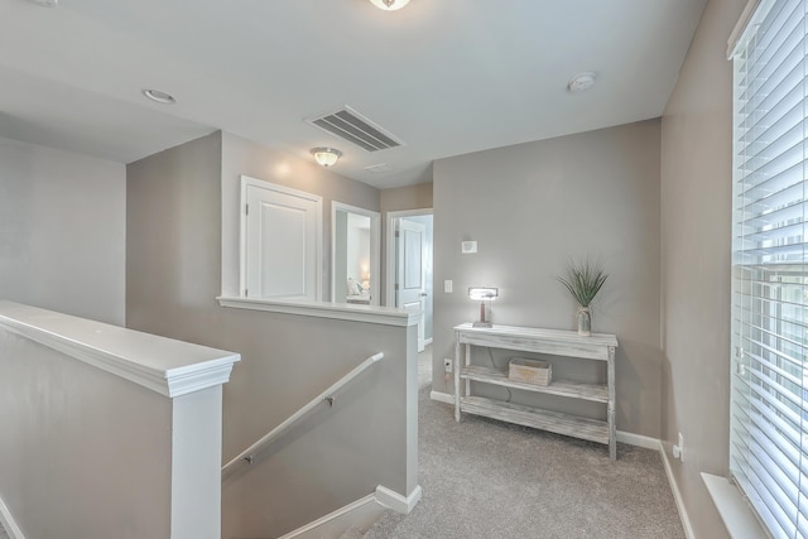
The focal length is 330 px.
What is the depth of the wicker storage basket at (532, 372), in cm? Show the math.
Endpoints: (508, 368), (551, 374)
True span ~ 35.5 cm
Span in the image = sqrt((551 - 508)**2 + (374 - 368)**2) = 43 px
Depth = focal length * true span / span in the image = 330 * 35.5 / 43 = 272.4 cm
